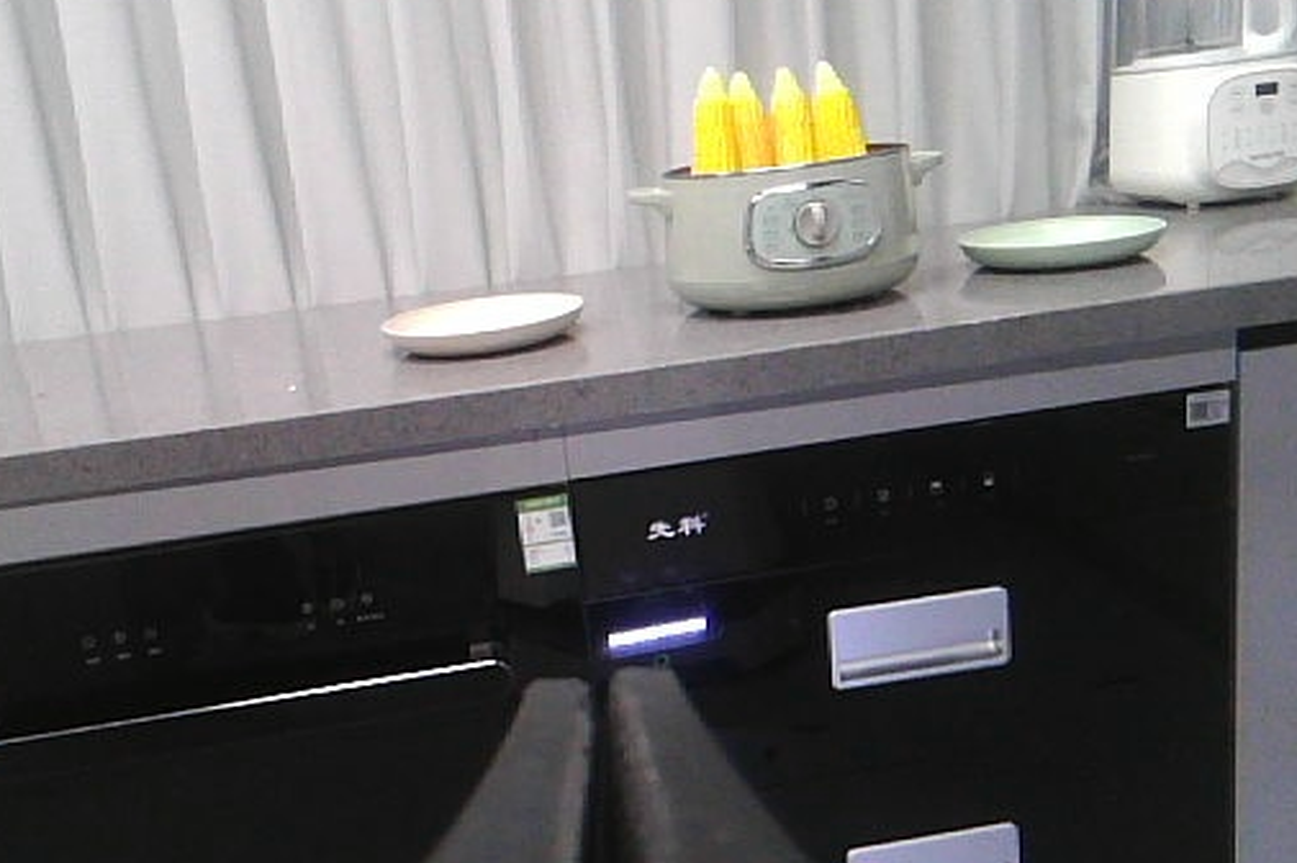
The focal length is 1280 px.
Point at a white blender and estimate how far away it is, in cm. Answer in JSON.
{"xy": [1216, 109], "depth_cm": 146.5}
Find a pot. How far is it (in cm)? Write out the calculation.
Location: (820, 232)
Edge pixels: (784, 168), (801, 306)
Apparent span = √((801 - 784)² + (306 - 168)²) = 139 px
Actual span ≈ 13.0 cm
Depth = focal length × actual span / apparent span = 1280 × 13.0 / 139 = 119.7 cm
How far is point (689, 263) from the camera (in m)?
1.283
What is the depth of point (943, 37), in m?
1.735
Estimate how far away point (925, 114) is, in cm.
175.3
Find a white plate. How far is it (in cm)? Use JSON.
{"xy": [414, 335], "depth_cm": 126.7}
